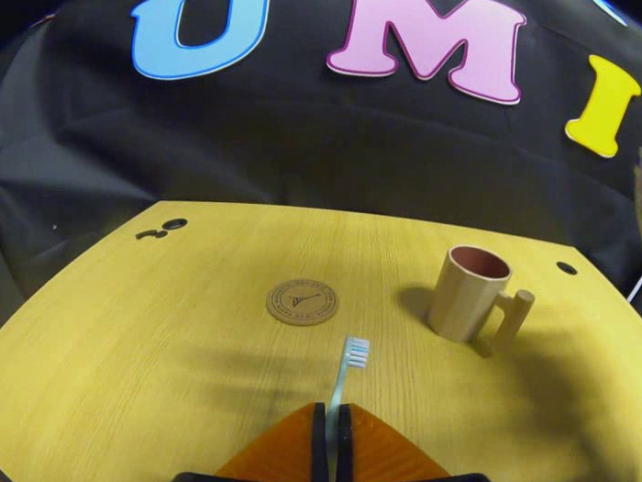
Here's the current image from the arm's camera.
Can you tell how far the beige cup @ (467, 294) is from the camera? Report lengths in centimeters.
28.2
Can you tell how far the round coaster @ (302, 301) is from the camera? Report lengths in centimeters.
36.8
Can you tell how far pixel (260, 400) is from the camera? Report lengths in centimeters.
23.0
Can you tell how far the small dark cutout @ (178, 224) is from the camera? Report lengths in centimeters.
56.2
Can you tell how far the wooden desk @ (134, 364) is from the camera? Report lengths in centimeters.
24.5
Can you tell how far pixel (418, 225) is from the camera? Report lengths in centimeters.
62.2
